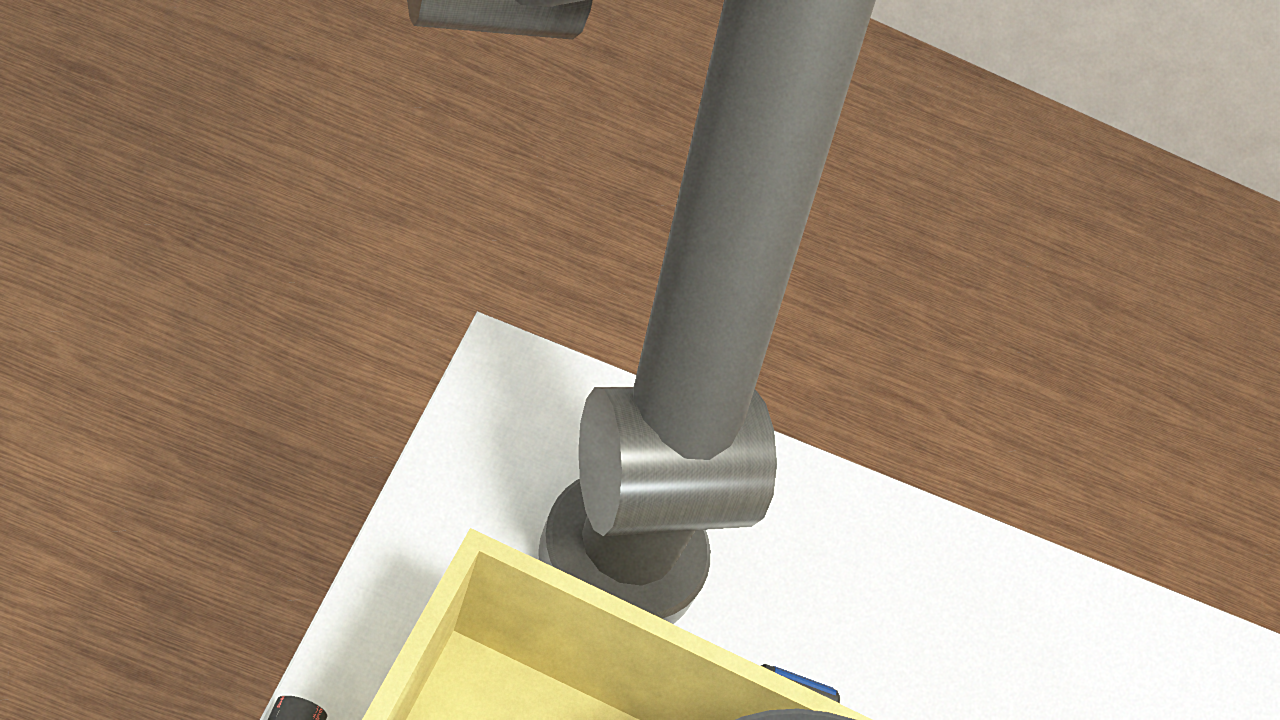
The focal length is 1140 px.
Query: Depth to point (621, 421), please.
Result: 68.9 cm or so.
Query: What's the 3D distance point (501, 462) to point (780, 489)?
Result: ~22.9 cm
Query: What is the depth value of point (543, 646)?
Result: The camera is 75.2 cm from point (543, 646).
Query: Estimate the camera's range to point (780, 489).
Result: Point (780, 489) sits about 93.1 cm away.
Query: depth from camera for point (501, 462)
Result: Point (501, 462) sits about 87.7 cm away.
